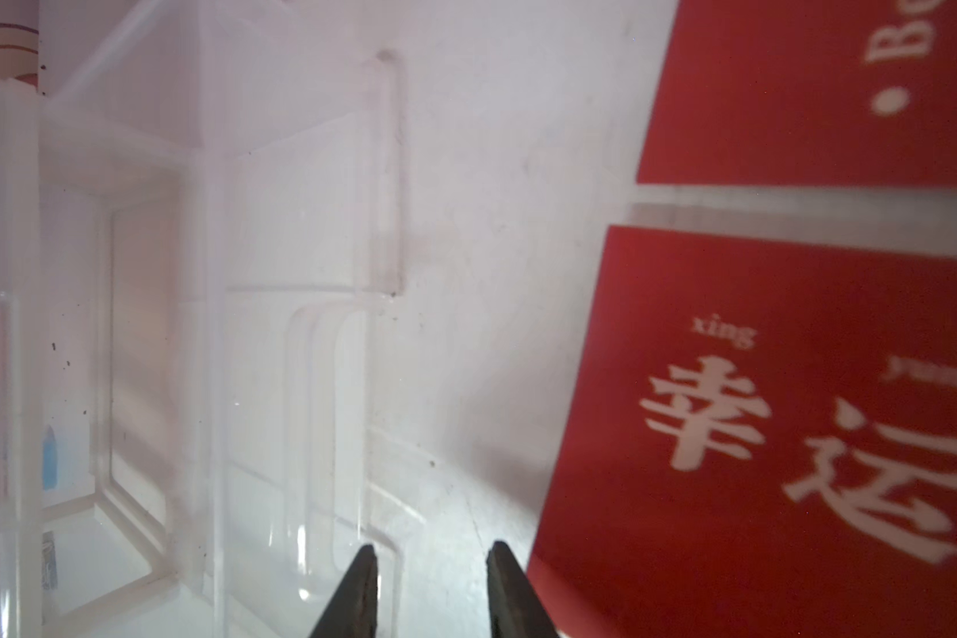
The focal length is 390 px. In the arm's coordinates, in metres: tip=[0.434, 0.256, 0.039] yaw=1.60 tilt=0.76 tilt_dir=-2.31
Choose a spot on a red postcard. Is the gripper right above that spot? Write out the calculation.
Red postcard: pixel (770, 540)
Spot straight below the gripper: (485, 528)
Offset right in the picture ≈ 0.064 m
Offset up in the picture ≈ 0.014 m (as if seen from straight overhead; perspective puts the point's pixel below the landing spot)
Picture right, in the arm's axes = (cos(yaw), sin(yaw)) = (cos(1.60), sin(1.60)) = (-0.029, 1.000)
Picture up, in the arm's axes = (-sin(yaw), cos(yaw)) = (-1.000, -0.029)
Move = offset right · picture right + offset up · picture up = 0.064 · (-0.029, 1.000) + 0.014 · (-1.000, -0.029) = (-0.016, 0.064) m
New position = tip + move = (0.434, 0.256) + (-0.016, 0.064) = (0.418, 0.320) m
Distance to move = √((-0.016)² + 0.064²) = 0.066 m
Lined up (within 0.02 m)? 0.066 ≥ 0.02, so no
